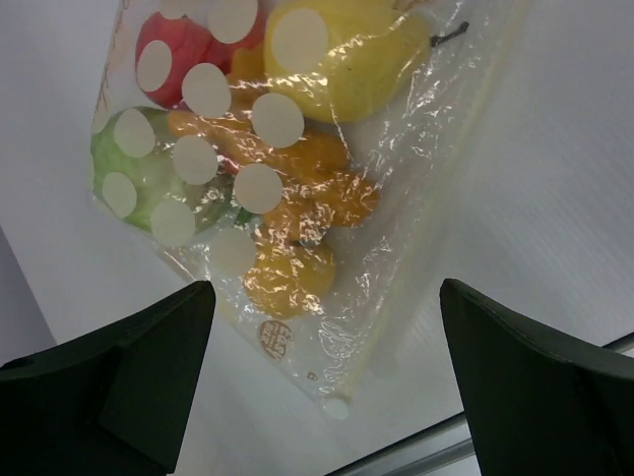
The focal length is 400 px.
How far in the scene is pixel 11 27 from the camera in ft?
1.594

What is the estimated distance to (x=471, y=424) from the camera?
115 mm

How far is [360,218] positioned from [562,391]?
0.589ft

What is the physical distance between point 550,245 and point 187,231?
0.205m

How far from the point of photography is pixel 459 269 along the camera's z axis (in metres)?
0.234

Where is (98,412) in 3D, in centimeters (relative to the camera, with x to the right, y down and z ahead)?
(-4.2, 3.4, 7.6)

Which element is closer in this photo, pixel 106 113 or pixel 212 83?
pixel 212 83

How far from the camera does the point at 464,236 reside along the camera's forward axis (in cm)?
23.0

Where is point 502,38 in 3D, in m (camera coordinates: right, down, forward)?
(0.097, -0.104, 0.204)

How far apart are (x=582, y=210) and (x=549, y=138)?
0.040 meters

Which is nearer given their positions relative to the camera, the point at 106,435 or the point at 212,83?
the point at 106,435

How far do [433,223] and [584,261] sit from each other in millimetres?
81

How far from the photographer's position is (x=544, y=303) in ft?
0.695

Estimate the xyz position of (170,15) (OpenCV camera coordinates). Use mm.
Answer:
(-83, -125, 223)

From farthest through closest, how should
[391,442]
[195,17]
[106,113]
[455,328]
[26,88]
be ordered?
[26,88] → [391,442] → [106,113] → [195,17] → [455,328]

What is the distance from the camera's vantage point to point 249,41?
199 mm

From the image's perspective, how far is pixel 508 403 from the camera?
9.1cm

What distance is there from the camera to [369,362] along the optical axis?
0.911 ft

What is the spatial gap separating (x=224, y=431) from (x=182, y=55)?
325 mm

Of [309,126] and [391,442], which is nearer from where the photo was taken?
[309,126]

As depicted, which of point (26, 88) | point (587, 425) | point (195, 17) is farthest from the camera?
point (26, 88)

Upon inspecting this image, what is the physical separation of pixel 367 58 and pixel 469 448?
238 mm

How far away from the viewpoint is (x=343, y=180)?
0.234 m
